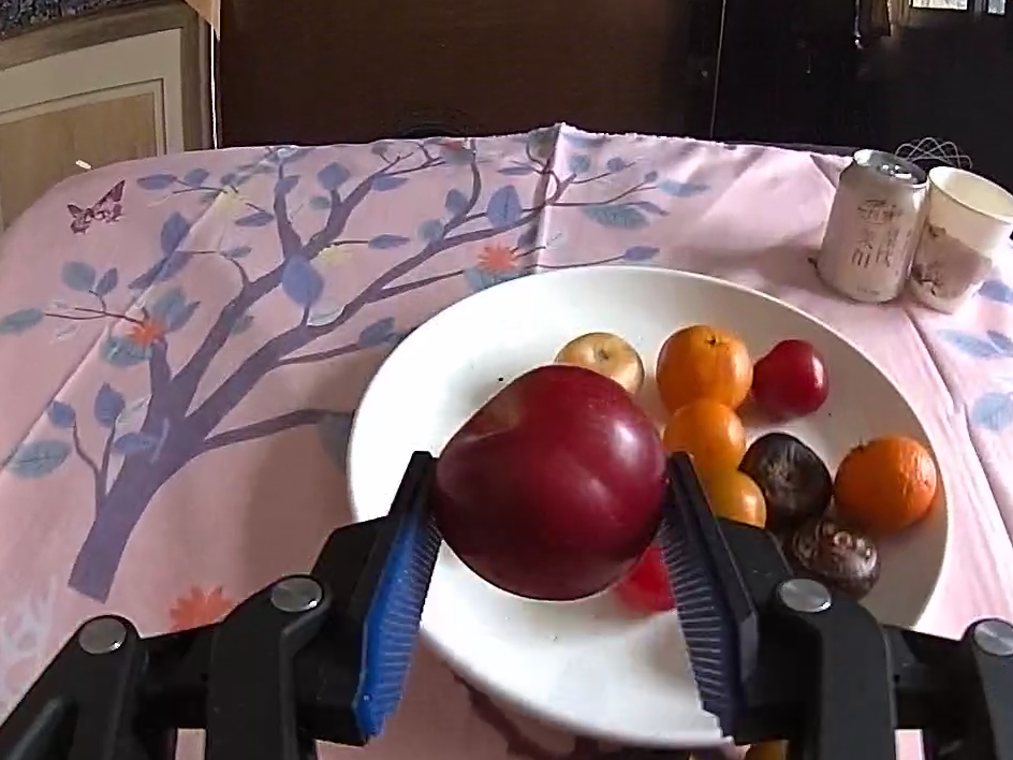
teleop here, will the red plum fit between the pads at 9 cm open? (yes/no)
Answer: Yes.
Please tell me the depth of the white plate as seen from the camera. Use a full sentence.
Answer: In camera coordinates, the white plate has a depth of 31.1 cm.
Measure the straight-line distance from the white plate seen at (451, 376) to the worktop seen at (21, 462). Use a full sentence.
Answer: Between the white plate and the worktop, the distance is 23.7 cm.
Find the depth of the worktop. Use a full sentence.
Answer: The worktop has a depth from the camera of 25.4 cm.
